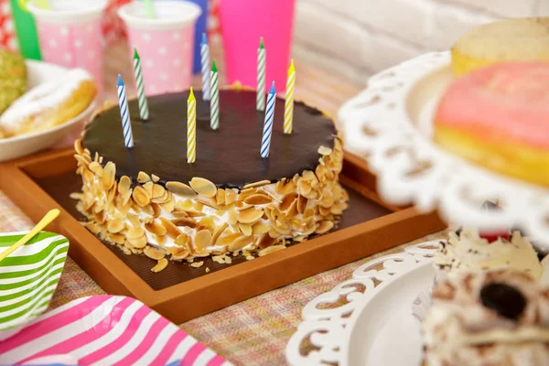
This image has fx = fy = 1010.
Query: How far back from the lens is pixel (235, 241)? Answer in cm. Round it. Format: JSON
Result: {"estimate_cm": 74}
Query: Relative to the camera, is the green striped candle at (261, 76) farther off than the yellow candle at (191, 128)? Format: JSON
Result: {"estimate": true}
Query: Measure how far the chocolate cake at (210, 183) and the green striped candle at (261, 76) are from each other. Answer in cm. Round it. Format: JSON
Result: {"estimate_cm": 17}
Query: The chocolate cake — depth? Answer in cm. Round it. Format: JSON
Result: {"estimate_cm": 72}
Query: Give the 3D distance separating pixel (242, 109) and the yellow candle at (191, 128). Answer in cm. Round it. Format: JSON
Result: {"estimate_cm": 12}
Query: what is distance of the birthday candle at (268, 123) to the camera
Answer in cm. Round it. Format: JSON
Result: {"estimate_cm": 76}
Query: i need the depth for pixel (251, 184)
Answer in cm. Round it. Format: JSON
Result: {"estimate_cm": 73}
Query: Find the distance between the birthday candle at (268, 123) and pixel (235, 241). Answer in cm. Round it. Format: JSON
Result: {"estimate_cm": 9}
